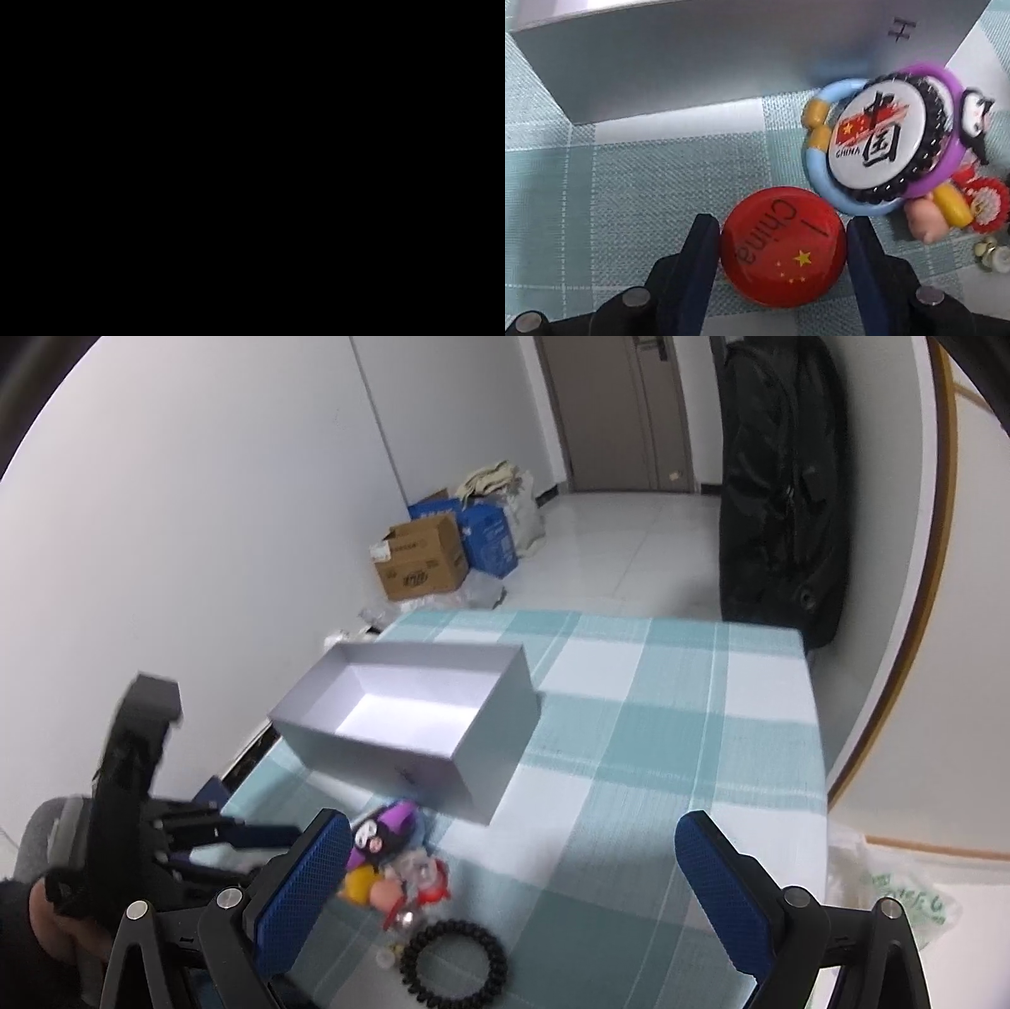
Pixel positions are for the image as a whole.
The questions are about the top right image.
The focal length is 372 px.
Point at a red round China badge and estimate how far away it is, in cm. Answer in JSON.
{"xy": [784, 256], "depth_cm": 11.0}
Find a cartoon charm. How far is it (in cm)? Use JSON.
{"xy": [978, 111], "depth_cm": 11.1}
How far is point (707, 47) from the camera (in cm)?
12.3
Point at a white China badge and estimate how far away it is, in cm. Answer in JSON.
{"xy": [881, 141], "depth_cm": 12.3}
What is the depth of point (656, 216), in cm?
13.4
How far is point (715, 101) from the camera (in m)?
0.15
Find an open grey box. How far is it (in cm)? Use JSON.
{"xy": [721, 21], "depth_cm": 11.3}
